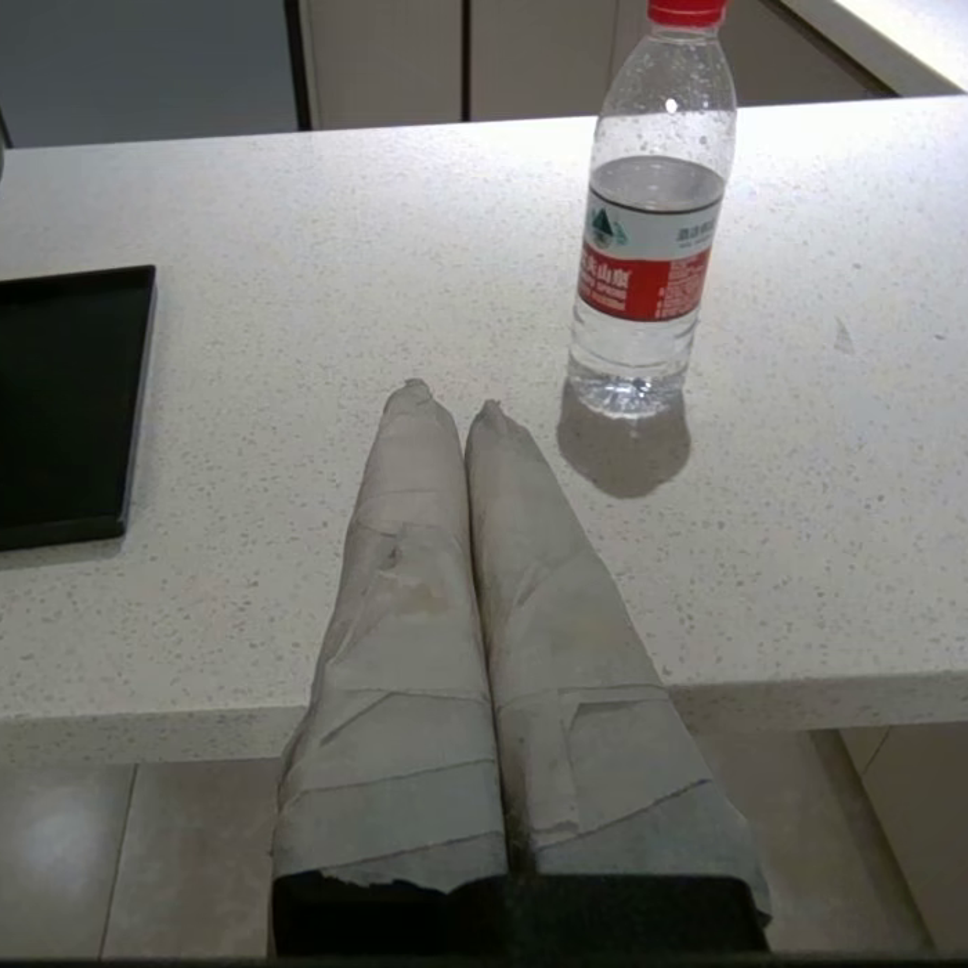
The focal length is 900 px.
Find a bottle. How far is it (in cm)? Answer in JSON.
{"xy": [665, 129], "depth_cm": 38.8}
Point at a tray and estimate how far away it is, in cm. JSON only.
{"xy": [14, 481], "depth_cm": 46.1}
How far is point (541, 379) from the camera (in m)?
0.512
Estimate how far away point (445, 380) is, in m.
0.512
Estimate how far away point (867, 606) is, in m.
0.385
